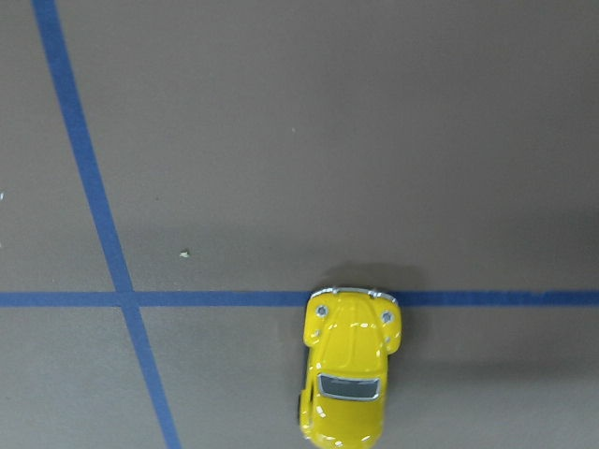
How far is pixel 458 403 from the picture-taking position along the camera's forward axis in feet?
0.84

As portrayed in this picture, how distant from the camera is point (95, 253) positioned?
0.22 m

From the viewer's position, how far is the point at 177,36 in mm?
175

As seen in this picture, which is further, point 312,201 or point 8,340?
point 8,340

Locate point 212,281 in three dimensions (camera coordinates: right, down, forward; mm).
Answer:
(-45, 29, 227)

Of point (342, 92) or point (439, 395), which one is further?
point (439, 395)

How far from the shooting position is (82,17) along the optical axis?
0.17 metres

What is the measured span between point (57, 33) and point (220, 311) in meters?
0.15

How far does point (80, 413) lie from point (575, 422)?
30.7 centimetres

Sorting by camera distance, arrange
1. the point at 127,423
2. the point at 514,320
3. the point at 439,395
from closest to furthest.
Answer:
the point at 514,320, the point at 439,395, the point at 127,423

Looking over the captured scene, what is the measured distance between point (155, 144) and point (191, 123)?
2.0 centimetres

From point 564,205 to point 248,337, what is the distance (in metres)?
0.17

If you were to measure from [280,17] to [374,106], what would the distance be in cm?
5.2

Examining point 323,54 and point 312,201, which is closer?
point 323,54

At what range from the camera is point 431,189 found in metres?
0.20

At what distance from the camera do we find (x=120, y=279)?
0.23 m

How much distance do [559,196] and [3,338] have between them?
30.7 centimetres

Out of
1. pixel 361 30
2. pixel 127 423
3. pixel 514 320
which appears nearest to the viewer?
pixel 361 30

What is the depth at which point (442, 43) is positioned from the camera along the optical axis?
0.557 feet

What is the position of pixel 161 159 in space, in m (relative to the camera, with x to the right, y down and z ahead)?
(-0.063, -0.031, 0.199)

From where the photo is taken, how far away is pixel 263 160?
0.20 m

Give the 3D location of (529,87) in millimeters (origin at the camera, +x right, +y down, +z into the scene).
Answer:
(93, -56, 175)

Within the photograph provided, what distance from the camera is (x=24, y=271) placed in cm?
23.2
